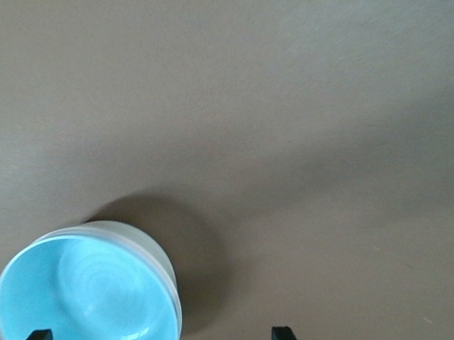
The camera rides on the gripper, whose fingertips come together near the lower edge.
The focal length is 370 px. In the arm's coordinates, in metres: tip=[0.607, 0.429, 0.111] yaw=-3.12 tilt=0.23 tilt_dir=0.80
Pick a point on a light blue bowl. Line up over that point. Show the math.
Light blue bowl: at (94, 283)
Going straight down, the gripper lands at: (195, 241)
Gap right in the picture ≈ -0.071 m
Gap up in the picture ≈ -0.028 m
Picture right, in the arm's axes = (cos(yaw), sin(yaw)) = (cos(-3.12), sin(-3.12)) = (-1.000, -0.022)
Picture up, in the arm's axes = (-sin(yaw), cos(yaw)) = (0.022, -1.000)
Move = gap right × picture right + gap up × picture up = -0.071 × (-1.000, -0.022) + (-0.028) × (0.022, -1.000) = (0.070, 0.030) m
Target = tip + move = (0.607, 0.429) + (0.070, 0.030) = (0.677, 0.459) m
Distance to move = √(0.070² + 0.030²) = 0.076 m
Already lined up (within 0.02 m)? 0.076 ≥ 0.02, so no
